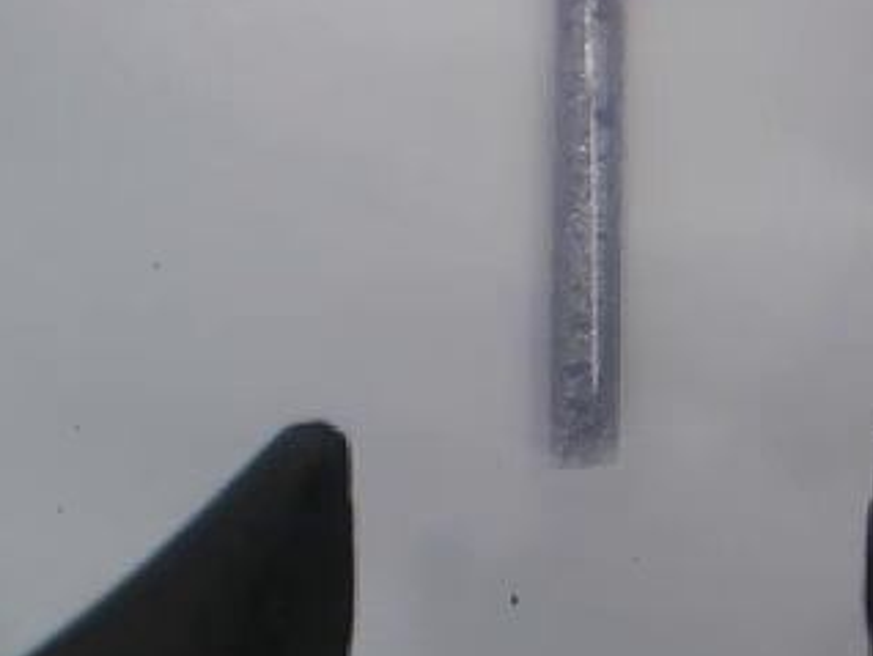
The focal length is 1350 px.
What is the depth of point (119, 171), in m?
0.268
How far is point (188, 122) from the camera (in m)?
0.269
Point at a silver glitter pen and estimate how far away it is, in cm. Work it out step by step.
Position in the image: (588, 138)
Opposite edges: (551, 142), (620, 143)
Size in pixels = √((620 - 551)² + (143 - 142)²) = 69 px
Actual size ≈ 1.4 cm
Depth = focal length · actual size / size in pixels = 1350 · 1.4 / 69 = 27.4 cm
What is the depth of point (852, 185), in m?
0.282
